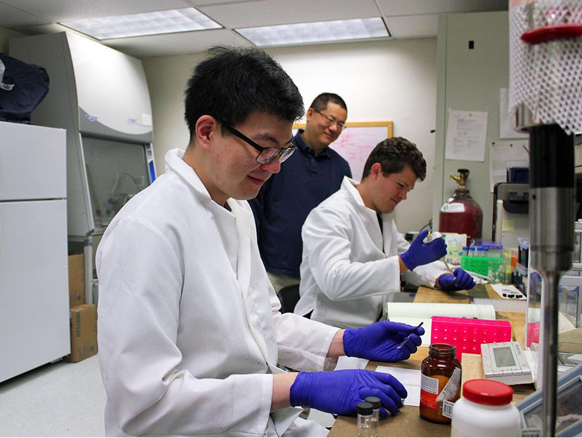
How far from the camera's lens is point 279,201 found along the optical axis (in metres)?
2.76

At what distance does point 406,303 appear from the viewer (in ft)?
5.72

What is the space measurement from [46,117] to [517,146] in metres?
3.30

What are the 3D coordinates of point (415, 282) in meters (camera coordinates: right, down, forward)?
(0.62, 0.32, 2.44)

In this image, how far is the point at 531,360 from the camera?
1.10m

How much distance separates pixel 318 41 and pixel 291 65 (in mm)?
330

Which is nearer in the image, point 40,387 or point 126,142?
point 40,387

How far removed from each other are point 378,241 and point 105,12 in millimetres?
2503

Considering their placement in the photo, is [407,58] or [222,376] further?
[407,58]

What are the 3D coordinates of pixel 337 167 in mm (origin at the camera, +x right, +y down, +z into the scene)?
(278, -309, 2955)

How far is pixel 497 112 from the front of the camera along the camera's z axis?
10.1ft

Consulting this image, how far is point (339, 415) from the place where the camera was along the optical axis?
99cm

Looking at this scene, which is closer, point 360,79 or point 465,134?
point 465,134

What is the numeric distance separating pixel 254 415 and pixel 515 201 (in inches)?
85.9

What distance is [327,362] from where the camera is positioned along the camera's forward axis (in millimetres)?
1360

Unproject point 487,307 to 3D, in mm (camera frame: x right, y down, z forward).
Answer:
(675, 304, 1692)

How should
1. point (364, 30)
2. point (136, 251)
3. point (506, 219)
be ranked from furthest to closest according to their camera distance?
point (364, 30) > point (506, 219) > point (136, 251)

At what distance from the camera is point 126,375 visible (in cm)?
90

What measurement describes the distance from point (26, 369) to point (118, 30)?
2.55 metres

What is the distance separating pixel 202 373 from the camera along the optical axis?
3.37ft

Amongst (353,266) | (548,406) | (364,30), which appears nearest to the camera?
(548,406)

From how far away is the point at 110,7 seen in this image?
3.26 metres

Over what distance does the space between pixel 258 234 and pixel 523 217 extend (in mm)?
1474
